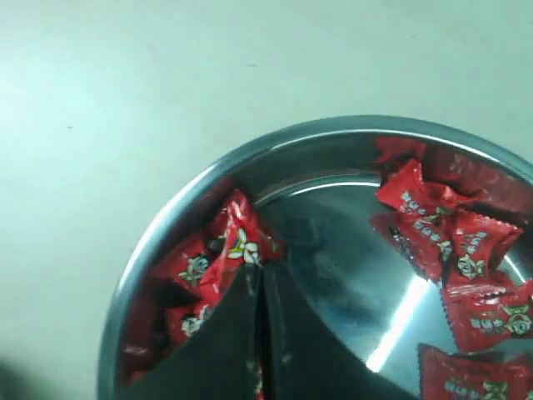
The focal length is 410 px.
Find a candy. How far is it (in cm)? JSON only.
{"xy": [485, 318], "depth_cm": 18.6}
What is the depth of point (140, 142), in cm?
22.4
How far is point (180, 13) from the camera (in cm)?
23.3
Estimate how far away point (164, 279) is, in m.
0.187
